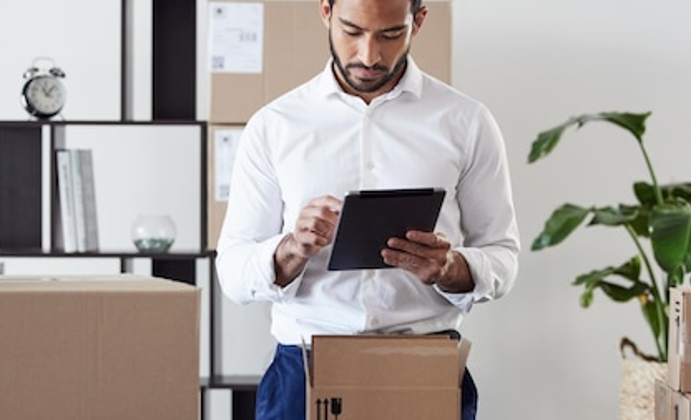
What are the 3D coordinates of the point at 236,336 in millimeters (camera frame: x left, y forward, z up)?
(341, 4031, -396)

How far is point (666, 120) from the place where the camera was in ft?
13.2

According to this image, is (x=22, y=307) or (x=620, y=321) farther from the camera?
(x=620, y=321)

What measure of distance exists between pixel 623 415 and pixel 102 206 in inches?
66.8

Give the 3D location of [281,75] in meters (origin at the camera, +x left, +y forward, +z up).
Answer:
(0.18, 3.59, 0.38)

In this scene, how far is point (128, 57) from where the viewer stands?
147 inches

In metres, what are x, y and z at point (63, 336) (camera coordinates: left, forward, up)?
(0.36, 1.63, -0.16)

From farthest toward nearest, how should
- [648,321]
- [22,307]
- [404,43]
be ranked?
[648,321], [404,43], [22,307]

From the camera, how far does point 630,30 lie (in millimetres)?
4004

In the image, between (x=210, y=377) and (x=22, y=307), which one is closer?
(x=22, y=307)

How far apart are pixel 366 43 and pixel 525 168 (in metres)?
1.96

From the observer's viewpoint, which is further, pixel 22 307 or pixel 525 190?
pixel 525 190

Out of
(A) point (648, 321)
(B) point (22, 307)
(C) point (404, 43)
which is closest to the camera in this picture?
(B) point (22, 307)

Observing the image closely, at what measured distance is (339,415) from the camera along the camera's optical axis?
1.74 m

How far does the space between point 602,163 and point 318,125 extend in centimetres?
196

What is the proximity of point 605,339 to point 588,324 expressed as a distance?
0.24 ft

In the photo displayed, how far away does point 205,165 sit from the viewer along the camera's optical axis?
3.64 metres

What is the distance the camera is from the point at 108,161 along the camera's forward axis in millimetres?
4005

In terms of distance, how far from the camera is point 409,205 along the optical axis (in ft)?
6.16

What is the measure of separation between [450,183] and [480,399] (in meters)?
1.90

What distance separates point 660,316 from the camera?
3640 millimetres

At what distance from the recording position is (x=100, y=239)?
13.2 feet

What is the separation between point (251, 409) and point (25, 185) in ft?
3.05
